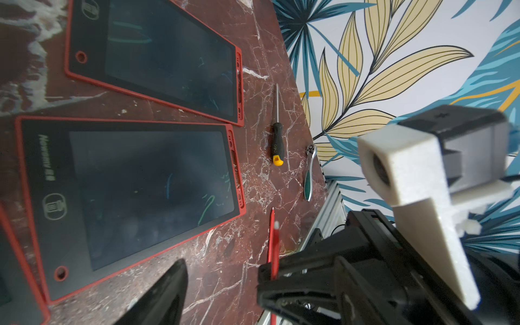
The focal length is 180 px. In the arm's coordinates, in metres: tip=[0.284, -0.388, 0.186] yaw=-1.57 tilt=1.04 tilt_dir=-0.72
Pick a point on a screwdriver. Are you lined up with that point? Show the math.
Screwdriver: pixel (277, 147)
Where the gripper would land if it went straight down: (149, 236)
Offset right in the image ~ 0.213 m
Offset up in the image ~ 0.141 m
Image right, in the arm's axes = (cos(yaw), sin(yaw)) = (cos(-1.57), sin(-1.57)) = (0.001, -1.000)
Image up, in the arm's axes = (-sin(yaw), cos(yaw)) = (1.000, 0.001)
Move = offset right * image right + offset up * image up = 0.213 * (0.001, -1.000) + 0.141 * (1.000, 0.001) = (0.141, -0.213) m
New position = tip + move = (0.284, -0.388) + (0.141, -0.213) = (0.425, -0.601) m
Distance to move = sqrt(0.141**2 + (-0.213)**2) = 0.255 m
Lined up (within 0.02 m)? 0.255 >= 0.02, so no
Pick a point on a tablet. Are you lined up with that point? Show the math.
Tablet: pixel (129, 186)
Where the gripper would land if it went straight down: (149, 236)
Offset right in the image ~ -0.026 m
Offset up in the image ~ 0.048 m
Image right, in the arm's axes = (cos(yaw), sin(yaw)) = (cos(-1.57), sin(-1.57)) = (0.001, -1.000)
Image up, in the arm's axes = (-sin(yaw), cos(yaw)) = (1.000, 0.001)
Move = offset right * image right + offset up * image up = -0.026 * (0.001, -1.000) + 0.048 * (1.000, 0.001) = (0.048, 0.026) m
New position = tip + move = (0.284, -0.388) + (0.048, 0.026) = (0.332, -0.362) m
Distance to move = sqrt(0.048**2 + 0.026**2) = 0.055 m
Lined up (within 0.02 m)? 0.055 >= 0.02, so no
